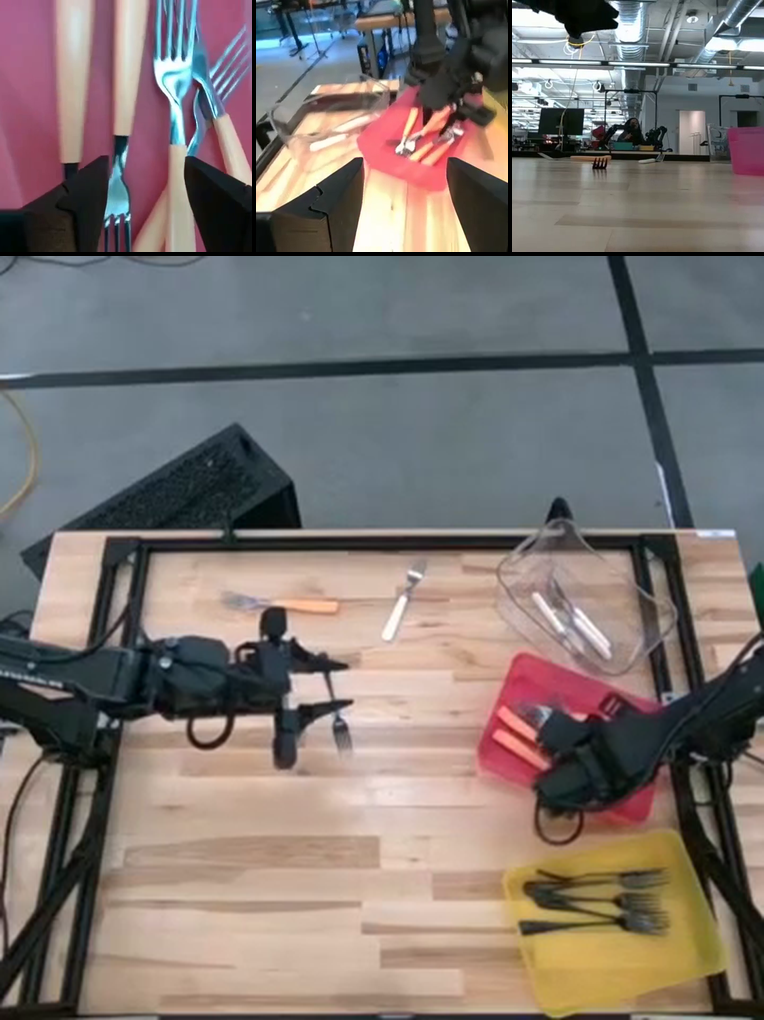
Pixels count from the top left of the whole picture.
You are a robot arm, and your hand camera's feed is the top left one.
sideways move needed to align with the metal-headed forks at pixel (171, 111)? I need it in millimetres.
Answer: 17 mm right
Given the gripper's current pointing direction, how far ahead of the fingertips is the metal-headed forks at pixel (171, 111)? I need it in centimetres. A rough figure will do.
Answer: around 4 cm
